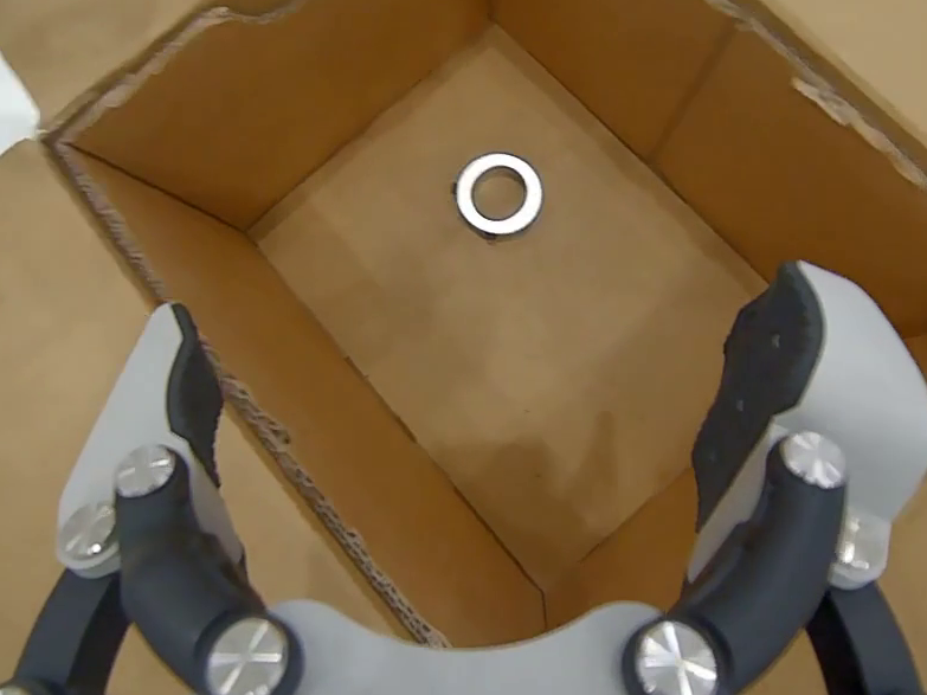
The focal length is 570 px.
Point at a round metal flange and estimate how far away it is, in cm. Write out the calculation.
Position in the image: (512, 225)
Endpoints: (468, 163), (530, 225)
Size in the image = sqrt((530 - 468)**2 + (225 - 163)**2) = 88 px
True size ~ 5.3 cm
Distance from the camera = focal length * true size / size in the image = 570 * 5.3 / 88 = 34.3 cm
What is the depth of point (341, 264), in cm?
35.3
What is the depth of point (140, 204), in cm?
24.5
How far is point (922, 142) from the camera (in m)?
0.178
